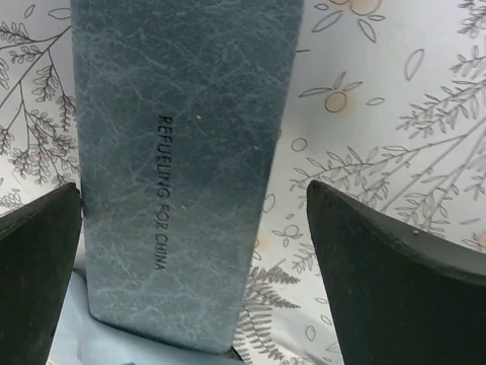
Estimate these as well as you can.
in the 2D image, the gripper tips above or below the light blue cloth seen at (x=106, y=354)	above
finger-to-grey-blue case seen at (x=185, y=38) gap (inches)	2.4
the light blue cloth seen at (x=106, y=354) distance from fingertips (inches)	3.5
